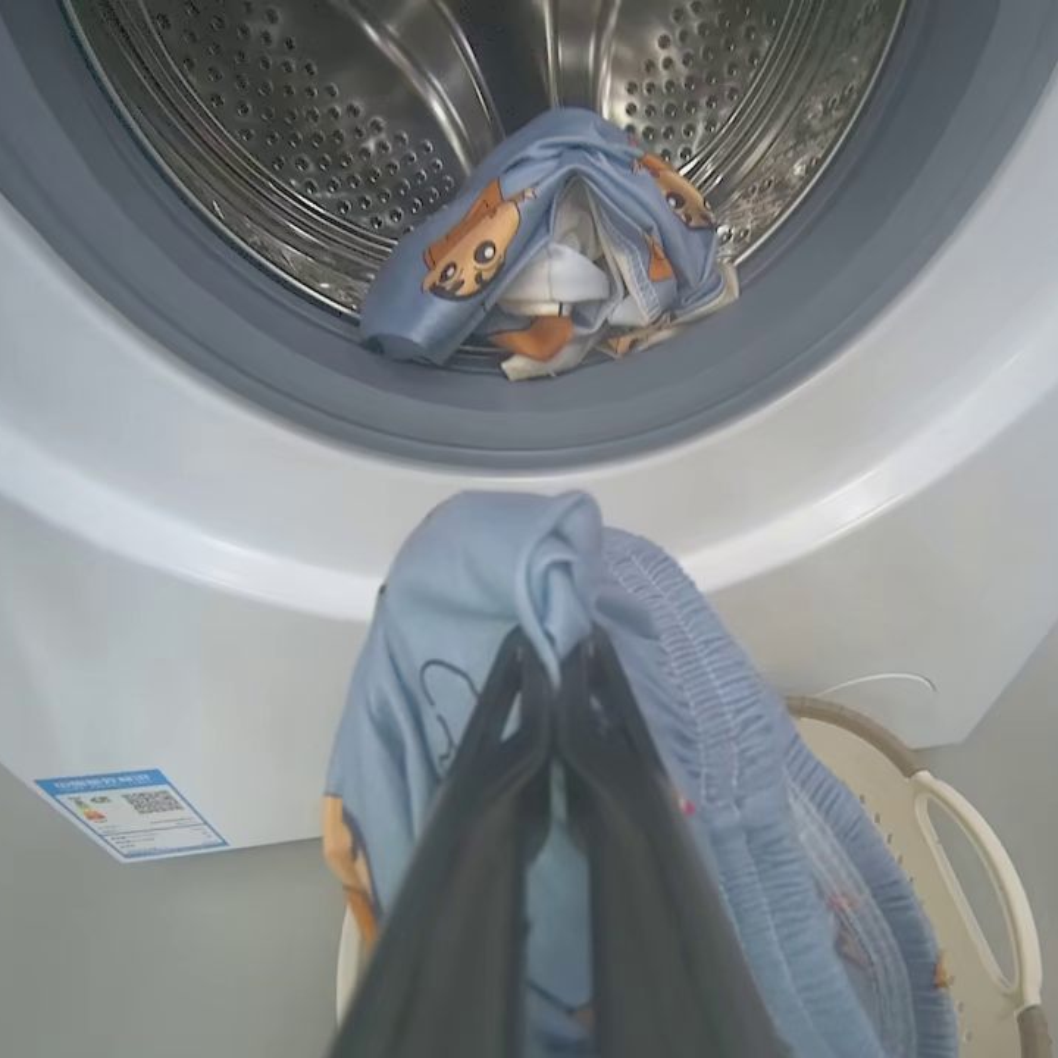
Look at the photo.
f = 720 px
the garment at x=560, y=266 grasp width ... 8.6 centimetres
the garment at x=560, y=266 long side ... 14.7 centimetres
